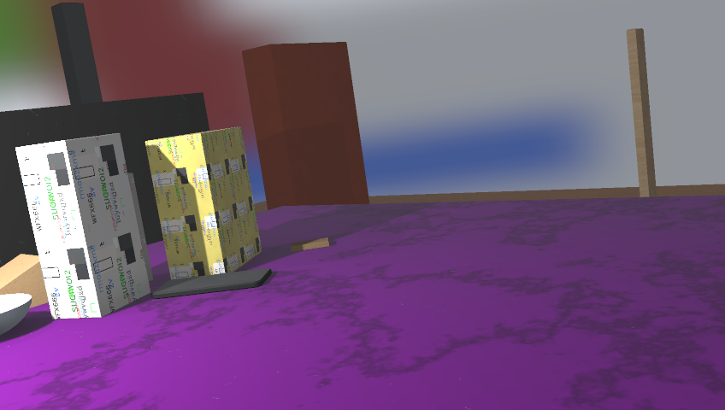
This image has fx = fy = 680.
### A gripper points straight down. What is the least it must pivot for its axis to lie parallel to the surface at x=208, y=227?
0 deg

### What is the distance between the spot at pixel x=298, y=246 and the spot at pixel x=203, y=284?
0.208 metres

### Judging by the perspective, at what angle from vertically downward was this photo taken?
82 deg

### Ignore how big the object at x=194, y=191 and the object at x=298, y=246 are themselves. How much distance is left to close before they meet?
0.052 metres

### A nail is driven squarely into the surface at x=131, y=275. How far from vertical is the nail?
90 deg

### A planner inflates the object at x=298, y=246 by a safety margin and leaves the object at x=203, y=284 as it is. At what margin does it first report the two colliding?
0.126 metres

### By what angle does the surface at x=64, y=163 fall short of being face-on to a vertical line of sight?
89 deg

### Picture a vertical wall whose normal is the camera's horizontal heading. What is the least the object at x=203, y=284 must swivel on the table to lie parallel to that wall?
5 deg

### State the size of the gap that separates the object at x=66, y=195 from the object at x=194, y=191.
0.050 metres

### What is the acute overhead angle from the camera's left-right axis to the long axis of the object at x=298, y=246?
3 deg

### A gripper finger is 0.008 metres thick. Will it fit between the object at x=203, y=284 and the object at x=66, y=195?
Yes

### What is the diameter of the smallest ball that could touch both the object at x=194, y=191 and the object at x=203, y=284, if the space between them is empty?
0.005 metres

